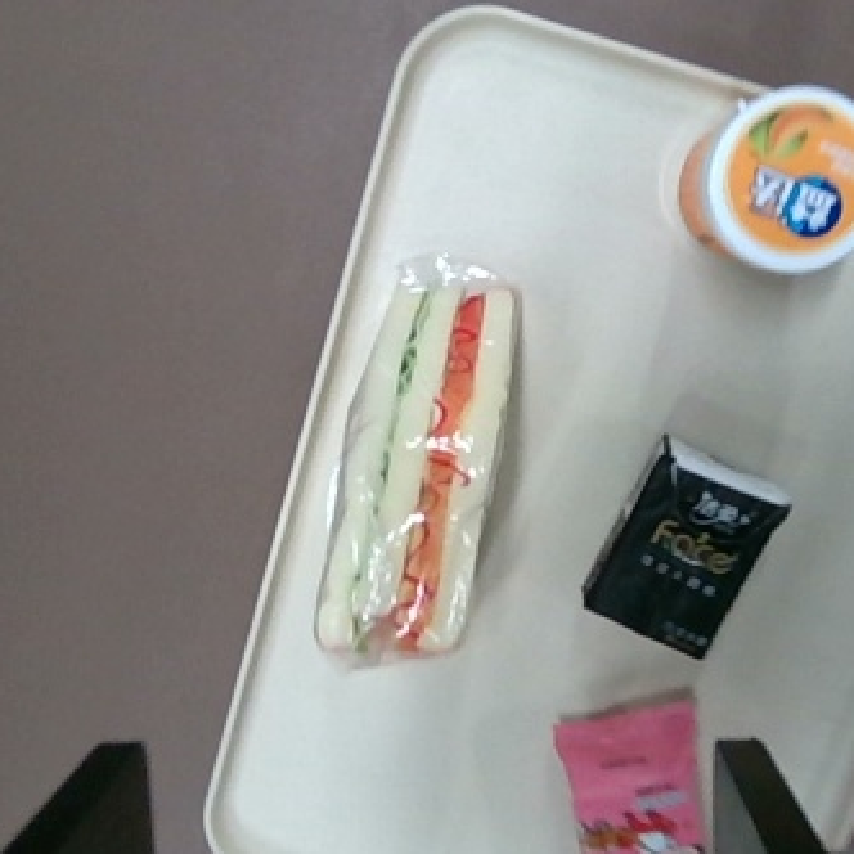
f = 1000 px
### How far do the fingertips need to slide left or right to match up with the tray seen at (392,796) (cm)?
left: 3.9 centimeters

### From the hand camera, give the tray's vertical offset from the gripper centerline. (in cm)
down: 14.3 centimeters

### how much further does the gripper need to advance to be level with the tray
(in cm)
25.0 centimeters

